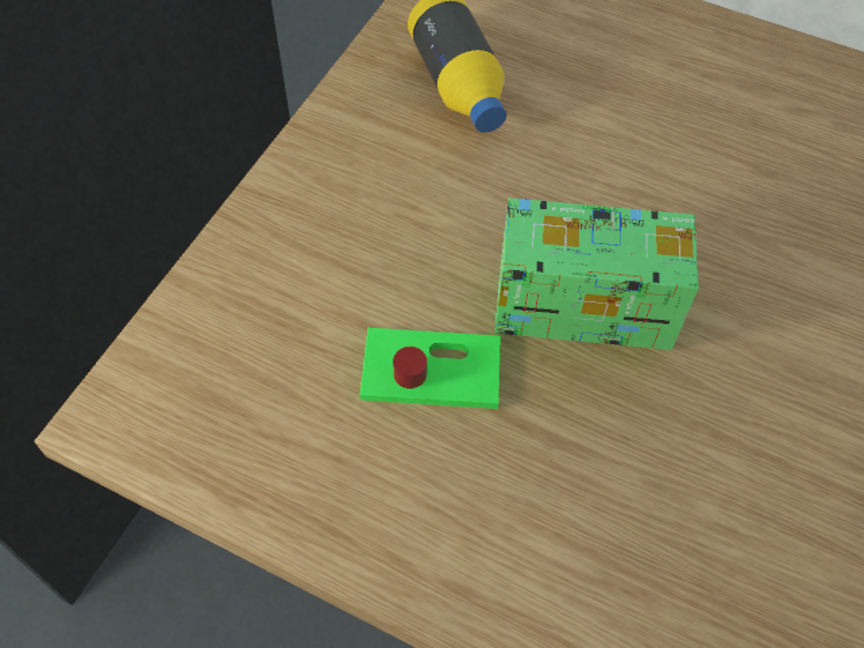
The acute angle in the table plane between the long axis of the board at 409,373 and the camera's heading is 87°.
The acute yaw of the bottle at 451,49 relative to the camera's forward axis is 20°.
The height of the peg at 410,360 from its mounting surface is 0.02 m.
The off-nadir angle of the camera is 32°.
